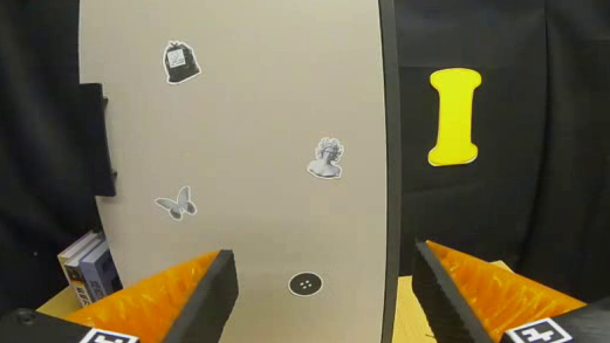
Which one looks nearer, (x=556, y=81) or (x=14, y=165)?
(x=14, y=165)

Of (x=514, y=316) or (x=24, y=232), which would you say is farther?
(x=24, y=232)

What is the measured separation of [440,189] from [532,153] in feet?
1.144

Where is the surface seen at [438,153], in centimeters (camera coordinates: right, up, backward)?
(39.8, 4.6, -107.5)

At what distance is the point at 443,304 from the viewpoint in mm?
107

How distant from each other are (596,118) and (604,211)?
0.305 metres

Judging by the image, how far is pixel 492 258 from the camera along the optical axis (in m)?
1.223

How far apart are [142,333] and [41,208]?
3.164ft

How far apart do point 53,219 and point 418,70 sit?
1105mm

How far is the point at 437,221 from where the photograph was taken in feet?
3.790

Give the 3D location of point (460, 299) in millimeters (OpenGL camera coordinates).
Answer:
(45, -46, -101)

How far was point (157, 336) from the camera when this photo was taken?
88mm

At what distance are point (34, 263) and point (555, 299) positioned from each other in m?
1.121

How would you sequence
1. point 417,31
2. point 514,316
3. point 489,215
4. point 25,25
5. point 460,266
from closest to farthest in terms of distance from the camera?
1. point 514,316
2. point 460,266
3. point 25,25
4. point 417,31
5. point 489,215

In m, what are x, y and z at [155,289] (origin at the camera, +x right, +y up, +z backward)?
(-0.049, -0.048, -0.114)

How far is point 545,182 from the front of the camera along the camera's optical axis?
1.089 metres

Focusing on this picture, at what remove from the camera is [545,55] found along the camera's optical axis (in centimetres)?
97.6

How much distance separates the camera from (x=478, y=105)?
102.4 centimetres

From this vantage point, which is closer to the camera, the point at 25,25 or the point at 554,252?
the point at 25,25

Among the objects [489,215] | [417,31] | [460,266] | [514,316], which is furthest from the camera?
[489,215]

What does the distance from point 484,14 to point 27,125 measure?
1310 millimetres

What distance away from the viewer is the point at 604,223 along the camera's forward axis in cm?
81.7

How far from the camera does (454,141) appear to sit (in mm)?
1063
